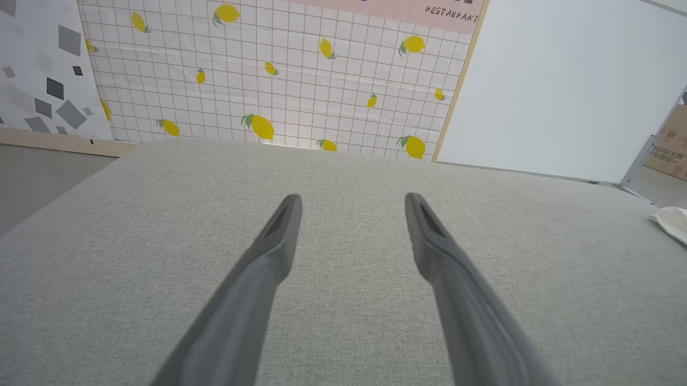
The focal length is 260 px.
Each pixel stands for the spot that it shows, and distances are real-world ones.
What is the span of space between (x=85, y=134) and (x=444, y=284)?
1.389 m

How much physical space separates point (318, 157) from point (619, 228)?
0.494 m

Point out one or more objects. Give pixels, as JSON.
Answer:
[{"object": "garment", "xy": [670, 221]}]

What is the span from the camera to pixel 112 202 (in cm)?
29.6

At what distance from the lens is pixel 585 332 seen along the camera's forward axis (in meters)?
0.231

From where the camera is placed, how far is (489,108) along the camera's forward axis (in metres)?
1.131

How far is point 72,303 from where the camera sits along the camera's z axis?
19.2cm

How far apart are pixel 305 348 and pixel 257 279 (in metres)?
0.151

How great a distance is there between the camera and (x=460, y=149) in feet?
4.034

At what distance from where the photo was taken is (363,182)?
1.291ft

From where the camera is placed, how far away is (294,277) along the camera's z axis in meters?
0.238

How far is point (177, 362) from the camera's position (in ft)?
0.165

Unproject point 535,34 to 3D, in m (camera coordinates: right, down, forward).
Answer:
(0.735, -0.580, 0.988)

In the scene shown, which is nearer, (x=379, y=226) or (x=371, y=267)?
(x=371, y=267)

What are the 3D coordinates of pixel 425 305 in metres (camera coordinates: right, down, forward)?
(0.071, 0.109, 0.231)

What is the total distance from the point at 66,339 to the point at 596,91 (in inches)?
66.45

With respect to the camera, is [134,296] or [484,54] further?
[484,54]

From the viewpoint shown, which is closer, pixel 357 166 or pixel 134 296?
pixel 134 296
